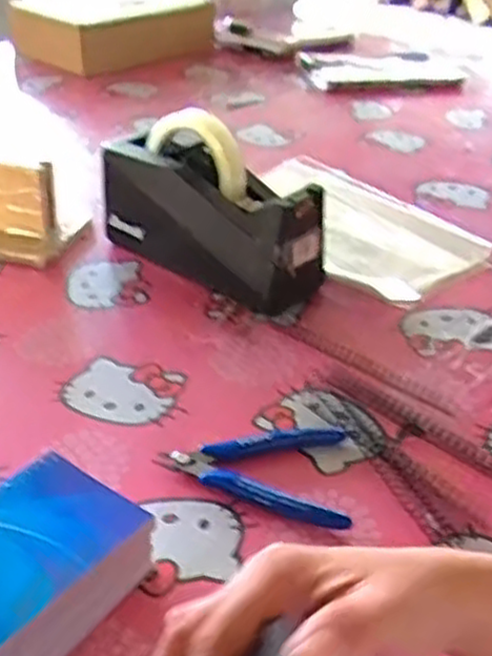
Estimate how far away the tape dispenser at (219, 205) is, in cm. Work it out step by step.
Edge pixels: (101, 150), (323, 257)
Real size parallel to the image plane: about 21.0 cm
Size in pixels = sqrt((323 - 101)^2 + (257 - 150)^2) = 246 px
Focal length: about 770 px
Depth = focal length * real size / size in pixels = 770 * 21.0 / 246 = 65.7 cm
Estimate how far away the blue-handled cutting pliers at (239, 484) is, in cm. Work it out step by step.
Edge pixels: (168, 452), (332, 446)
Real size parallel to the image plane: about 10.3 cm
Size in pixels = sqrt((332 - 168)^2 + (452 - 446)^2) = 164 px
Depth = focal length * real size / size in pixels = 770 * 10.3 / 164 = 48.4 cm
